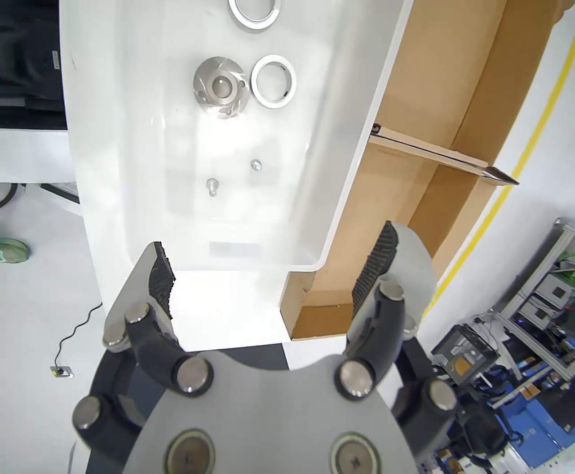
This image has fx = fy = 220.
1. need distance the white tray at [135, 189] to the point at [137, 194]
0.6 cm
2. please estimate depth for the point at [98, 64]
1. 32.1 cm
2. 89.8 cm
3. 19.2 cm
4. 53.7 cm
3. 19.2 cm
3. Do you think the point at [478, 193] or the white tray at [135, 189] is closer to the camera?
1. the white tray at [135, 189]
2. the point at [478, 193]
1. the white tray at [135, 189]
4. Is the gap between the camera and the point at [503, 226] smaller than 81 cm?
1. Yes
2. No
2. No
